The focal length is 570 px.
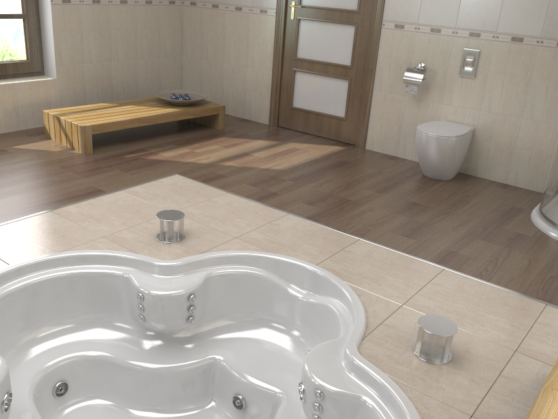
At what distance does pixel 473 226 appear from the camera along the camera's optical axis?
139 inches

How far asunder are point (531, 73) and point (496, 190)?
85cm

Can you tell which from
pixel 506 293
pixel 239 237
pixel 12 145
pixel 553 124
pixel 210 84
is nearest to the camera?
pixel 506 293

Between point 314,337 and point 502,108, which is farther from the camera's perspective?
point 502,108

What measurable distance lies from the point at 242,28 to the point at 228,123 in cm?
92

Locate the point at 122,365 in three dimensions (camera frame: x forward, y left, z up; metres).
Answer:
(2.71, 0.74, -0.74)

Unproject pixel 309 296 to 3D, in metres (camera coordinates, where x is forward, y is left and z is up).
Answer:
(2.85, -0.15, -0.43)

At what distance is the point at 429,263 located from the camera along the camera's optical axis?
301 centimetres

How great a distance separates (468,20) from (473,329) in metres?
2.66

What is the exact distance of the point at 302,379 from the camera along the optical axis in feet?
7.33

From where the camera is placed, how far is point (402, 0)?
449cm

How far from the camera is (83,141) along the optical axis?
169 inches

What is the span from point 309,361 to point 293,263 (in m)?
0.72

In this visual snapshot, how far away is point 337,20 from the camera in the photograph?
16.0 ft

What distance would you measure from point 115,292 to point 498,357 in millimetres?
1782

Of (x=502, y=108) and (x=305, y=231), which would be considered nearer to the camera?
(x=305, y=231)

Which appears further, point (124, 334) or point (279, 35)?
point (279, 35)

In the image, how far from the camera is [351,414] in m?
2.11

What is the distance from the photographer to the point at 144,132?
504cm

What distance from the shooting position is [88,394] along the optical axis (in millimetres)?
2773

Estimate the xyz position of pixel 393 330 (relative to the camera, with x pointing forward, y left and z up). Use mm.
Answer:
(2403, -478, -505)

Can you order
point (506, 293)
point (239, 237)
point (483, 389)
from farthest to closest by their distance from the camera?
point (239, 237) → point (506, 293) → point (483, 389)

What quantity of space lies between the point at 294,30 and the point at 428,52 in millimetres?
1291
